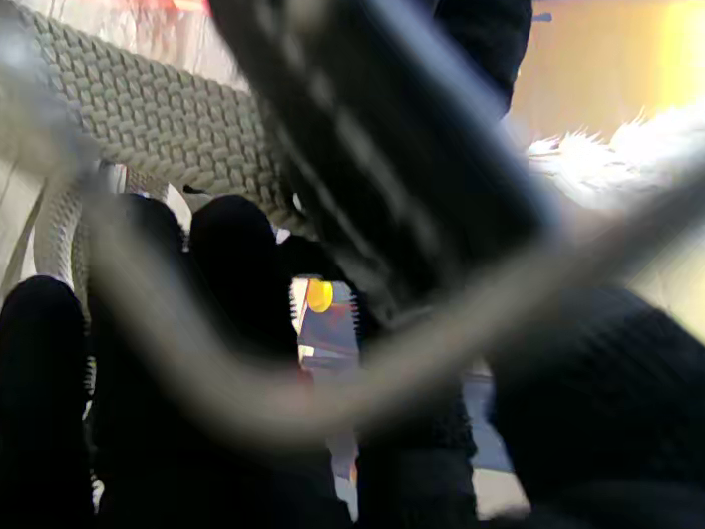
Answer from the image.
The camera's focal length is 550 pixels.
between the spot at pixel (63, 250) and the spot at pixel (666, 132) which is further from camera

The spot at pixel (666, 132)

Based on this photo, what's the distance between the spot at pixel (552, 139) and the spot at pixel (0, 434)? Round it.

About 72 centimeters

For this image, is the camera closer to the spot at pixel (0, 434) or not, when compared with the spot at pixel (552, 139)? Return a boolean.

True

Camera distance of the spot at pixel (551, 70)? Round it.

About 80 centimeters

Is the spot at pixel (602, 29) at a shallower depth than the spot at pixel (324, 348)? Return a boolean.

False

